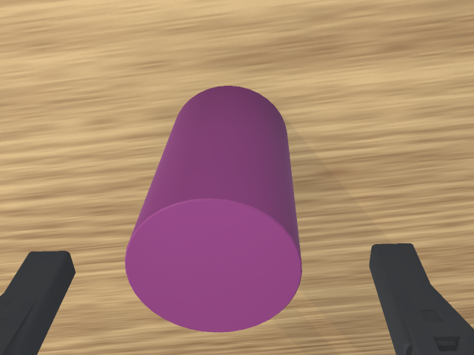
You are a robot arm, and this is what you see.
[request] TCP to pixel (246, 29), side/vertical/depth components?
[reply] Right 0.2 inches, up 1.5 inches and forward 2.5 inches.
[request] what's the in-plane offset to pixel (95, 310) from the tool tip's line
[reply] Left 2.5 inches and down 3.3 inches.
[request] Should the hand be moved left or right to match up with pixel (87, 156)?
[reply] Left.
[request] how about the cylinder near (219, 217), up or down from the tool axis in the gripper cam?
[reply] Up.
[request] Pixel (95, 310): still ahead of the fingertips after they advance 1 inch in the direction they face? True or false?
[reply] True.
